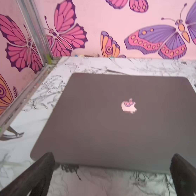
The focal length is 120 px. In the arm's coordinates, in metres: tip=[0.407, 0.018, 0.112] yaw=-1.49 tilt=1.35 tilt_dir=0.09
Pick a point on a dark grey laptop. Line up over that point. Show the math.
Dark grey laptop: pixel (131, 120)
Going straight down, the gripper lands at: (113, 194)
Offset right in the picture ≈ 0.034 m
Offset up in the picture ≈ 0.100 m
Picture right, in the arm's axes = (cos(yaw), sin(yaw)) = (cos(-1.49), sin(-1.49)) = (0.081, -0.997)
Picture up, in the arm's axes = (-sin(yaw), cos(yaw)) = (0.997, 0.081)
Move = offset right · picture right + offset up · picture up = 0.034 · (0.081, -0.997) + 0.100 · (0.997, 0.081) = (0.102, -0.026) m
Target = tip + move = (0.407, 0.018) + (0.102, -0.026) = (0.509, -0.008) m
Distance to move = √(0.102² + (-0.026)²) = 0.105 m
Lined up before the move (within 0.02 m)? 0.105 ≥ 0.02, so no
